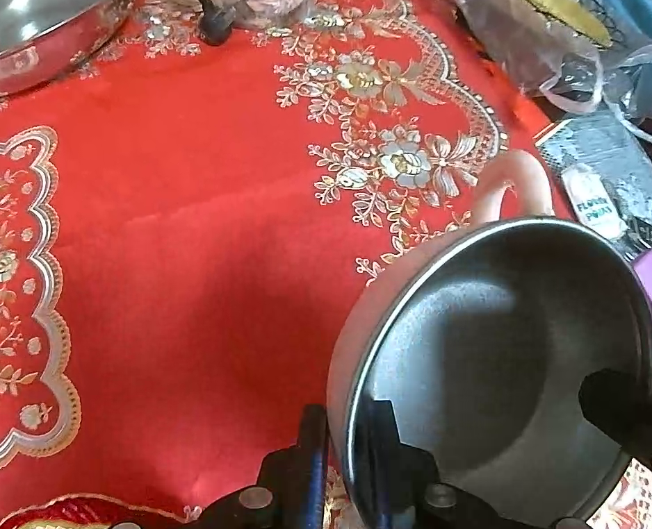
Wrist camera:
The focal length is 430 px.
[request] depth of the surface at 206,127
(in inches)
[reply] 13.1
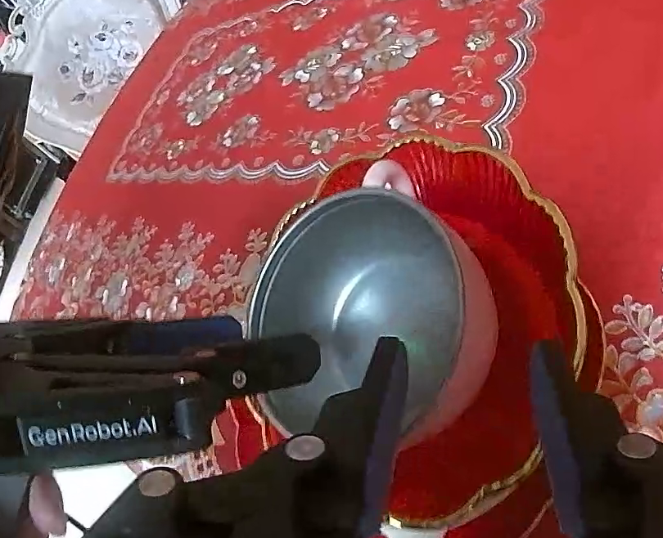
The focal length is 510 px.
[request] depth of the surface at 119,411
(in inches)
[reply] 4.4
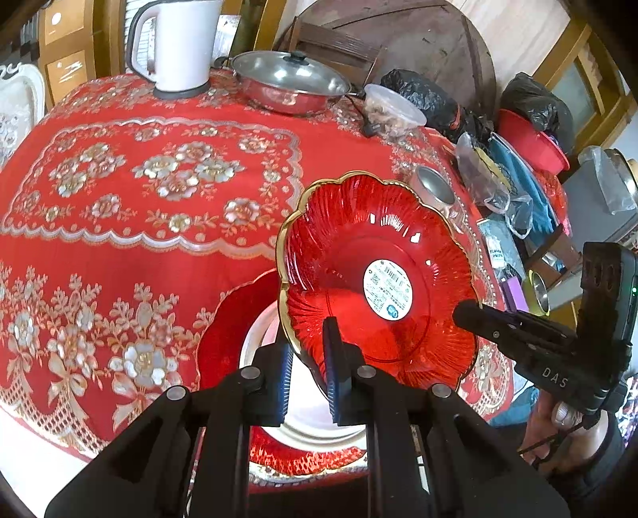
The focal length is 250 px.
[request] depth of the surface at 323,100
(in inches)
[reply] 16.0
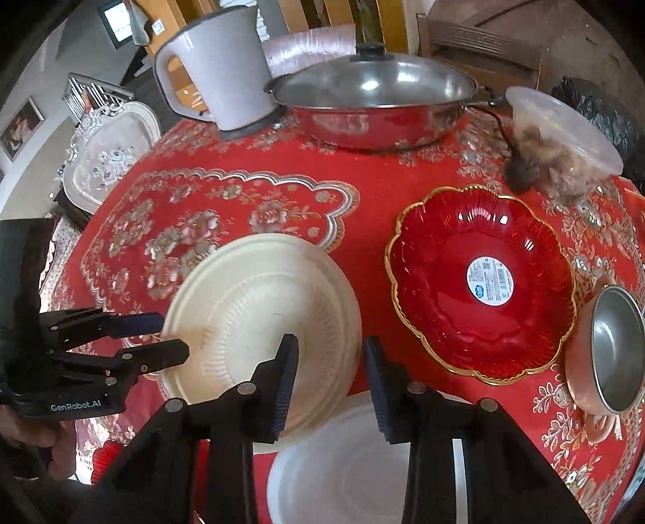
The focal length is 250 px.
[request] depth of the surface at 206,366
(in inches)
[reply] 6.6
